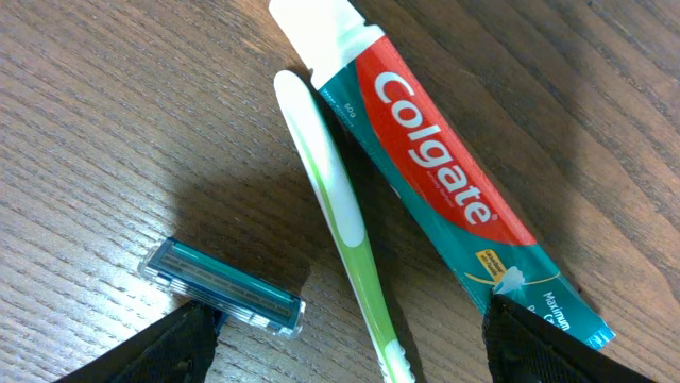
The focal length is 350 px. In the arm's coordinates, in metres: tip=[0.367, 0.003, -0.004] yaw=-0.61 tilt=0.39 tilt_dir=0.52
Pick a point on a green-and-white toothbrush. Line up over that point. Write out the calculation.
Green-and-white toothbrush: pixel (315, 144)
Where the gripper would land: (332, 297)
Offset right in the picture ~ -0.005 m
Offset up in the picture ~ 0.046 m
Picture right, in the arm's axes = (cos(yaw), sin(yaw)) = (cos(-0.61), sin(-0.61)) = (0.820, -0.573)
Picture up, in the arm's axes = (-sin(yaw), cos(yaw)) = (0.573, 0.820)
Move = offset right * picture right + offset up * picture up = -0.005 * (0.820, -0.573) + 0.046 * (0.573, 0.820) = (0.022, 0.041) m
Target = tip + move = (0.367, 0.003) + (0.022, 0.041) = (0.389, 0.044) m
Length of the move = sqrt(0.022**2 + 0.041**2) = 0.047 m
Lined up to begin with (within 0.02 m)? 0.047 >= 0.02, so no
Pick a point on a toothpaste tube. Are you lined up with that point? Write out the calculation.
Toothpaste tube: pixel (499, 262)
Where the gripper would land: (332, 297)
Offset right in the picture ~ 0.045 m
Offset up in the picture ~ 0.014 m
Picture right, in the arm's axes = (cos(yaw), sin(yaw)) = (cos(-0.61), sin(-0.61)) = (0.820, -0.573)
Picture up, in the arm's axes = (-sin(yaw), cos(yaw)) = (0.573, 0.820)
Move = offset right * picture right + offset up * picture up = 0.045 * (0.820, -0.573) + 0.014 * (0.573, 0.820) = (0.045, -0.014) m
Target = tip + move = (0.367, 0.003) + (0.045, -0.014) = (0.412, -0.011) m
Length of the move = sqrt(0.045**2 + (-0.014)**2) = 0.047 m
Lined up (within 0.02 m)? 0.047 >= 0.02, so no
